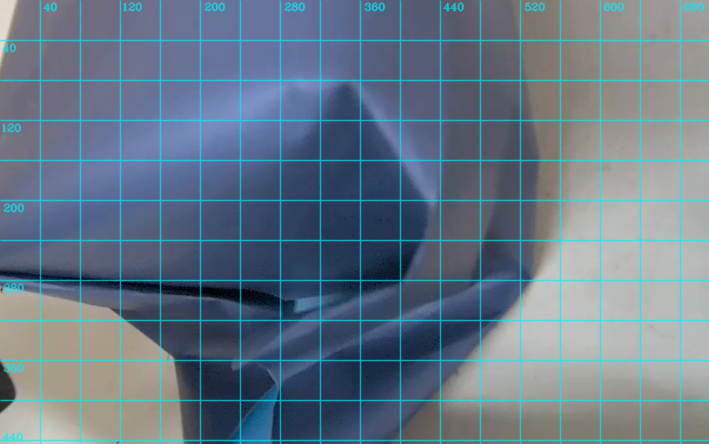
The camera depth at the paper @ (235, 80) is 6.4 centimeters.
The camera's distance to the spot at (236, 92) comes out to 6.3 centimeters.
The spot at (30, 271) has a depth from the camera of 9.4 centimeters.
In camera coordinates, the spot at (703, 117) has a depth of 10.4 centimeters.
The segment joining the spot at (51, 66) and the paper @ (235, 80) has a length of 6.5 centimeters.
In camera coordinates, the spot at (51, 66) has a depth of 10.0 centimeters.
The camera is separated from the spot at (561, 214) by 11.2 centimeters.
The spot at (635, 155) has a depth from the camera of 10.8 centimeters.
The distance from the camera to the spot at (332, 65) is 6.0 centimeters.
